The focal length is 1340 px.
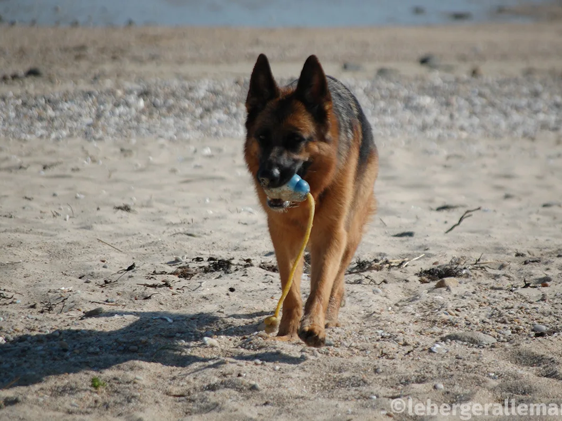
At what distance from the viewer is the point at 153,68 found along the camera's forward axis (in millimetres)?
29701

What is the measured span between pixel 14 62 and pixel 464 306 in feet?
63.6

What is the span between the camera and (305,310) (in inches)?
380

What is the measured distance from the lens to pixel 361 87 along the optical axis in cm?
2891

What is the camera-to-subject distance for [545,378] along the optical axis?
8.67 metres

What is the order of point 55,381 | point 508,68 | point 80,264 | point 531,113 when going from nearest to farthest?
point 55,381 → point 80,264 → point 531,113 → point 508,68

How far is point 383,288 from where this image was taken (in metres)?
12.0

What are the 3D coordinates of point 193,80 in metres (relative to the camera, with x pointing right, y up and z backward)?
(-1.81, 2.67, -27.64)

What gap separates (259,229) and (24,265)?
384 cm

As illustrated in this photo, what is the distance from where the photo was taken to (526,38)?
4420 cm

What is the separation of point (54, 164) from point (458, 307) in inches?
334

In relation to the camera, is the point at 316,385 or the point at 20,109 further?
the point at 20,109

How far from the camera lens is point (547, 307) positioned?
435 inches

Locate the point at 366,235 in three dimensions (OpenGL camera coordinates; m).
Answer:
(0.96, -0.27, -14.96)

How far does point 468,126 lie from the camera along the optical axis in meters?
26.4

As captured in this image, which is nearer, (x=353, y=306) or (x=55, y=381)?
(x=55, y=381)

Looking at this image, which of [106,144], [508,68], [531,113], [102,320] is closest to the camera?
[102,320]

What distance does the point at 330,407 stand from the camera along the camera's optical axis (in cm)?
783

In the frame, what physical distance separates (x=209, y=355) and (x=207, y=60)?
923 inches

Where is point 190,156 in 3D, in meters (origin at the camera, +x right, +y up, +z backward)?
(-1.35, 0.80, -20.17)

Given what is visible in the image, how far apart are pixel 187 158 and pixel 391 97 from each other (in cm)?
924

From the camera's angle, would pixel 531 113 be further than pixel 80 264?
Yes

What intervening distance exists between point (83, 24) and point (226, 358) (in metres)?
29.0
